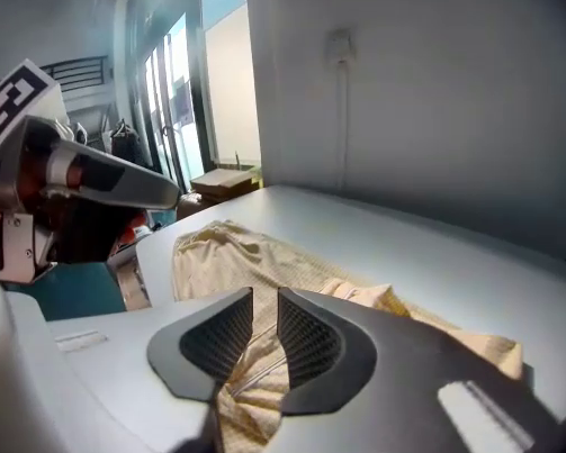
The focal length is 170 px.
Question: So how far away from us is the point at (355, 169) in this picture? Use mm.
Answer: I'd estimate 551 mm.

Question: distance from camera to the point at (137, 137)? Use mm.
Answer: It's about 1952 mm away.

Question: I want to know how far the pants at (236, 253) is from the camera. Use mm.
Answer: The depth is 327 mm.

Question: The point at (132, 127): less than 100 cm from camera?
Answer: No

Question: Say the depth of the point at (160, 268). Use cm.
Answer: Around 30.8 cm.

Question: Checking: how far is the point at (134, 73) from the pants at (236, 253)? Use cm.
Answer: 346.1 cm or so.

